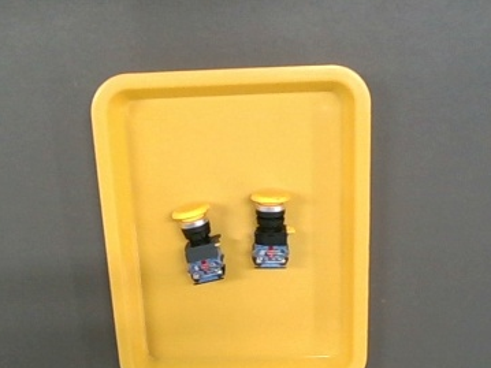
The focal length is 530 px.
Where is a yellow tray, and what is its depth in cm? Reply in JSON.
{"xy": [145, 350], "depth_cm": 59.1}
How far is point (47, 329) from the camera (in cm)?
59.8
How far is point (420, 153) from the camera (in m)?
0.530
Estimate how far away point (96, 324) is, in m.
0.594
